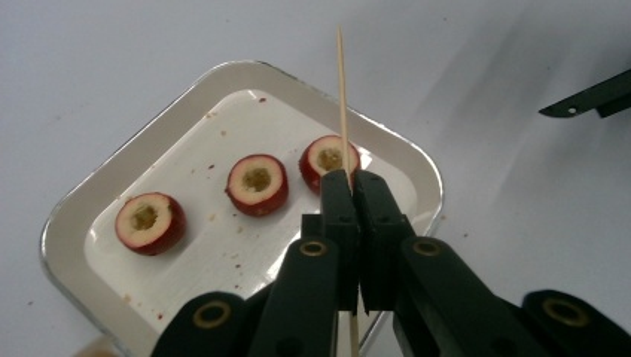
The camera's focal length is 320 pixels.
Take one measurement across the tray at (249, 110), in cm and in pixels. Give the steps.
True size ≈ 15.1 cm
Opposite edges: (85, 311), (328, 97)
Size in pixels = √((328 − 85)² + (311 − 97)²) = 324 px
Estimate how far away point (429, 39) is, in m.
0.23
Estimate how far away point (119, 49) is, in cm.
22.4
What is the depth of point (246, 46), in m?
0.23
